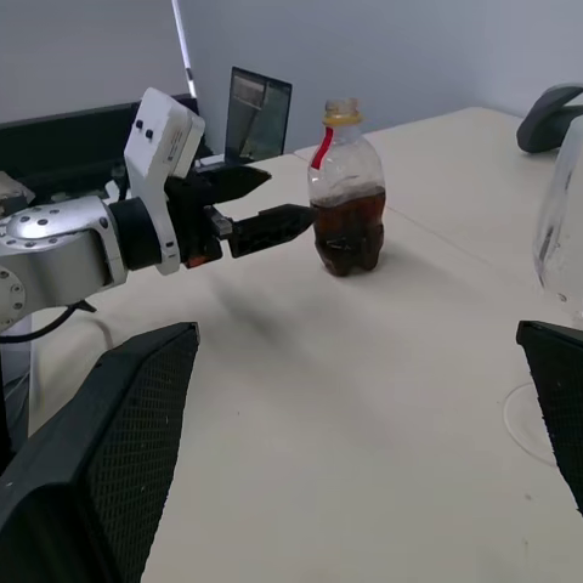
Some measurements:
grip width for the bottle ... 64 mm
the bottle observed depth ... 392 mm
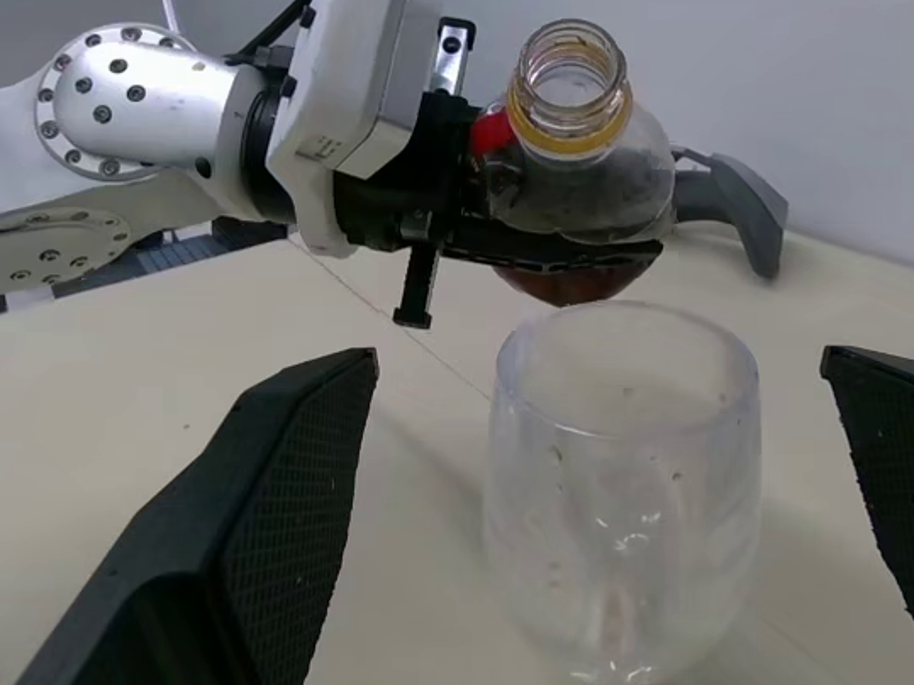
the drink observed depth ... 223 mm
